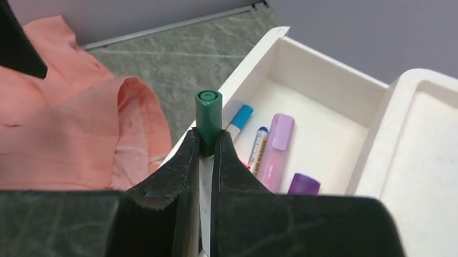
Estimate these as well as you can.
* **the green-capped marker z-depth:** 128 millimeters
* **the blue-capped pen z-depth:** 315 millimeters
* **the pink highlighter z-depth:** 299 millimeters
* **the blue-capped pen horizontal side vs hand:** Right
* **lateral correction for the pink highlighter:** 61 millimeters right
